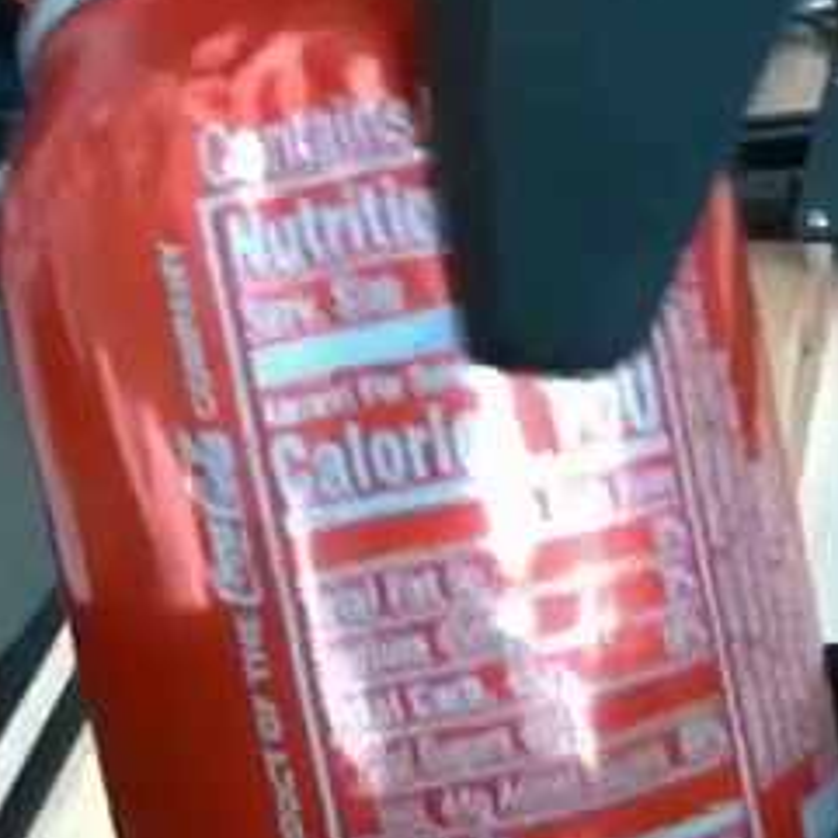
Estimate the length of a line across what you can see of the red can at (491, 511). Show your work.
Physical size ≈ 5.6 cm
Edges: (67, 597), (776, 455)
Size in the image = √((776 − 67)² + (597 − 455)²) = 723 px
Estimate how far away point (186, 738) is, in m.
0.083
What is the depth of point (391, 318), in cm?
7.7
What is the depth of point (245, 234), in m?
0.078
